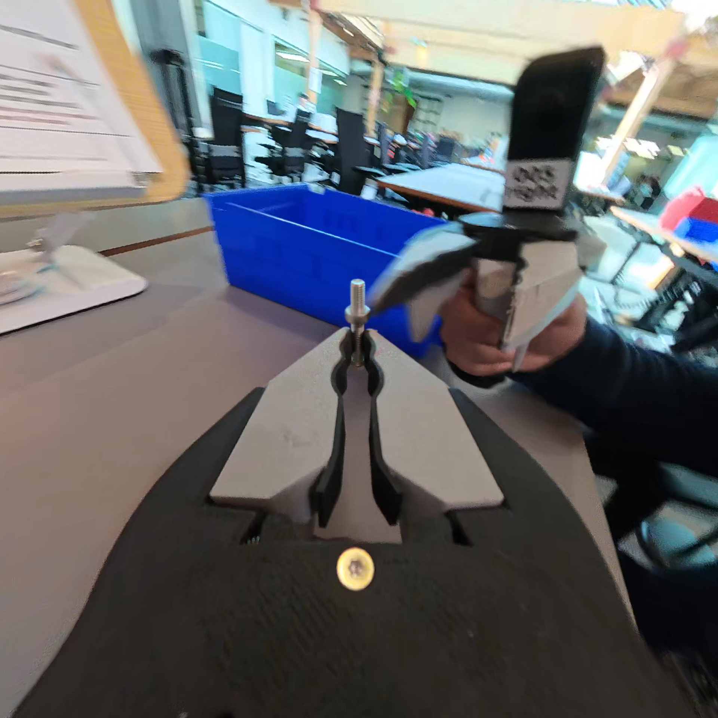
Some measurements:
nearer to lens (the spot at <633, 465> / the spot at <208, 223>) - The spot at <633, 465>.
the spot at <457, 4> vs the spot at <84, 539> nearer - The spot at <84, 539>.
the spot at <561, 247> → the spot at <84, 539> length - 0.288 meters.
direct distance the spot at <683, 632>–the spot at <457, 4> - 7.093 meters.
measured distance the spot at <633, 465> to the spot at <208, 223> - 0.740 meters.
the spot at <561, 247> camera distance - 0.160 meters.
lens-to-spot at <683, 632> distance - 0.234 meters.
